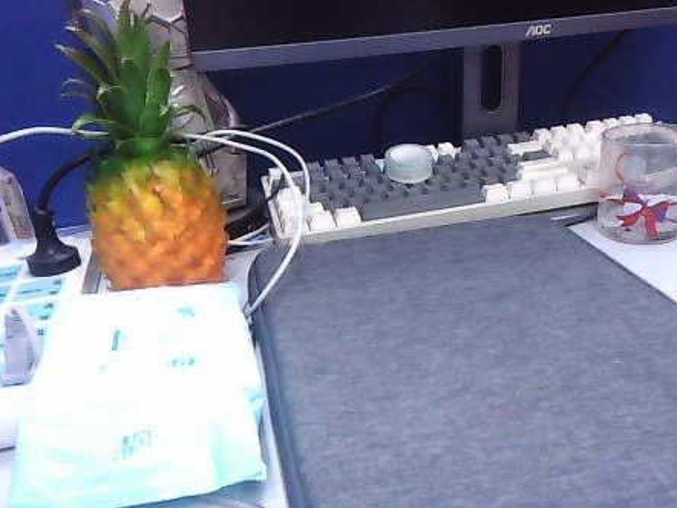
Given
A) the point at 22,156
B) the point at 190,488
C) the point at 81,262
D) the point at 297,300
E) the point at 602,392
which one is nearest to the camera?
the point at 190,488

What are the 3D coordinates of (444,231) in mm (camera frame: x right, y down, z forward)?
(89, -18, 575)

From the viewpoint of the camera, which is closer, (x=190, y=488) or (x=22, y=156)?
(x=190, y=488)

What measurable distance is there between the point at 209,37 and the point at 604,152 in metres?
0.35

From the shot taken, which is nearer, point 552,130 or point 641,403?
point 641,403

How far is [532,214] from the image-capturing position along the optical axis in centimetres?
60.6

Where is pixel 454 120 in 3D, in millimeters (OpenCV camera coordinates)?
(129, -150, 777)

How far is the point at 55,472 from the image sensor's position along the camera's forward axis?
12.52 inches

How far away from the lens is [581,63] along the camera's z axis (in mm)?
785

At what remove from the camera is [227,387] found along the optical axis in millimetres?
353

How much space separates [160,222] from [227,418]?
0.703 feet

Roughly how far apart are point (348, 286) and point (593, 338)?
0.569 feet

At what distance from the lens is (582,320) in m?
0.43

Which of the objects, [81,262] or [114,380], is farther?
[81,262]

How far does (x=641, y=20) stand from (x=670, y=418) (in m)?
0.45

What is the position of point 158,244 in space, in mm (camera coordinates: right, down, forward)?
(-131, -7, 513)

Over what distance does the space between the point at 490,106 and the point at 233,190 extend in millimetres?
294

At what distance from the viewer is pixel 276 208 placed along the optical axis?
2.117 feet

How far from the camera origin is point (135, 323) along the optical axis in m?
0.43

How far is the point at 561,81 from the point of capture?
78.9 centimetres

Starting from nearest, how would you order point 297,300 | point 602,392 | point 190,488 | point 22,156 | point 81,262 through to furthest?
point 190,488 → point 602,392 → point 297,300 → point 81,262 → point 22,156

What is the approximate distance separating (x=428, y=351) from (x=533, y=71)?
18.79 inches

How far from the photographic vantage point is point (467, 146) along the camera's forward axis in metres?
0.70
